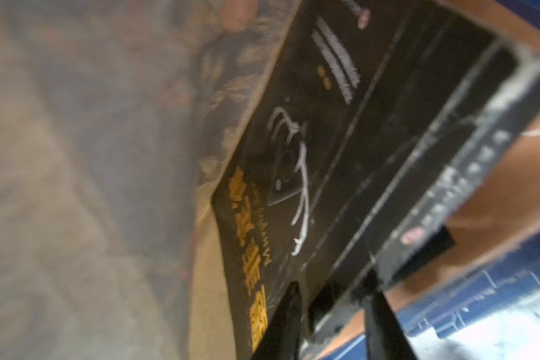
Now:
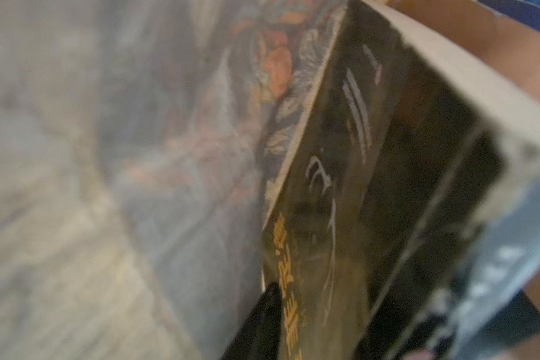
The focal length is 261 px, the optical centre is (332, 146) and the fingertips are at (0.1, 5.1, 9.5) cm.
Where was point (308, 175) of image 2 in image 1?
[271, 126]
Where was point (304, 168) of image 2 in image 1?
[266, 120]
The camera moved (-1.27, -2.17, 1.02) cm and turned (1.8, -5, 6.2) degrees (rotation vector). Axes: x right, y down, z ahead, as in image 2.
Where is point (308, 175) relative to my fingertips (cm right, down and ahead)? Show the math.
In image 1: (271, 126)
Lens distortion: small, but non-square pixels can throw off triangulation
Depth ~ 13.0 cm
Right of the camera = (x - centre x) * depth / focal length = (308 - 332) * 13.0 / 261 = -1.2 cm
Down from the camera = (y - centre y) * depth / focal length = (175 - 146) * 13.0 / 261 = 1.4 cm
Offset = (right, down, depth) - fingertips = (-1.2, 1.4, 13.0) - (0.1, 5.1, 9.5) = (-1.3, -3.7, 3.5) cm
Between the fingers? no
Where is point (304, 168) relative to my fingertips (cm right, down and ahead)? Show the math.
In image 1: (266, 120)
Lens distortion: small, but non-square pixels can throw off triangulation
Depth ~ 13.9 cm
Right of the camera = (x - centre x) * depth / focal length = (304 - 332) * 13.9 / 261 = -1.5 cm
Down from the camera = (y - centre y) * depth / focal length = (168 - 146) * 13.9 / 261 = 1.2 cm
Offset = (right, down, depth) - fingertips = (-1.5, 1.2, 13.9) - (0.1, 5.1, 9.5) = (-1.6, -3.9, 4.4) cm
Between the fingers? no
